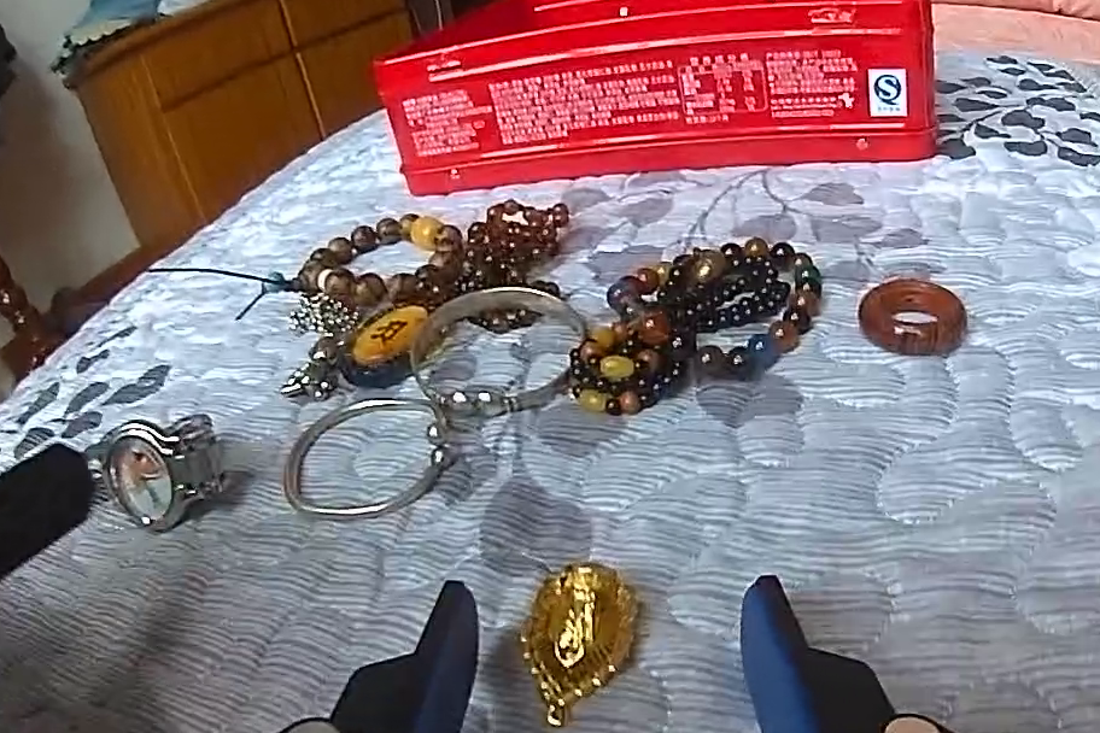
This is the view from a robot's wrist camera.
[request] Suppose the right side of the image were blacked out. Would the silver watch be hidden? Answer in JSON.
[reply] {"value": "no"}
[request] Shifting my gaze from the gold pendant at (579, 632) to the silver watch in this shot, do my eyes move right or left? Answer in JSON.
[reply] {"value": "left"}
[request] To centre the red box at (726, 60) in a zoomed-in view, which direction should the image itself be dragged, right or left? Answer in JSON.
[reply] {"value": "left"}
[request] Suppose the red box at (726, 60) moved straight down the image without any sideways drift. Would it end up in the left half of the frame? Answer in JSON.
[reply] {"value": "no"}
